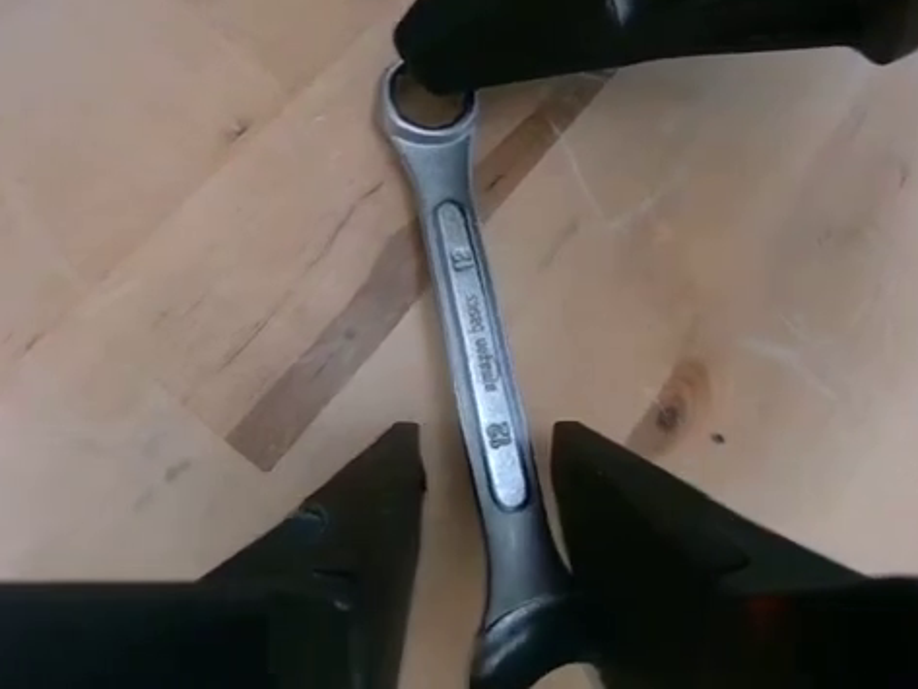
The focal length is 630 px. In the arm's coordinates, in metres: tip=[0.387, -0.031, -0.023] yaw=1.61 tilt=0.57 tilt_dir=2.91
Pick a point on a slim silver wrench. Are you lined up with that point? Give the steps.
Slim silver wrench: pixel (528, 579)
Spot straight below the gripper: (486, 455)
Offset right in the picture ≈ 0.000 m
Offset up in the picture ≈ -0.017 m
Picture right, in the arm's axes = (cos(yaw), sin(yaw)) = (cos(1.61), sin(1.61)) = (-0.039, 0.999)
Picture up, in the arm's axes = (-sin(yaw), cos(yaw)) = (-0.999, -0.039)
Move = offset right × picture right + offset up × picture up = 0.000 × (-0.039, 0.999) + (-0.017) × (-0.999, -0.039) = (0.017, 0.001) m
New position = tip + move = (0.387, -0.031) + (0.017, 0.001) = (0.404, -0.030) m
Distance to move = √(0.017² + 0.001²) = 0.017 m
Lined up (within 0.02 m)? 0.017 < 0.02, so yes
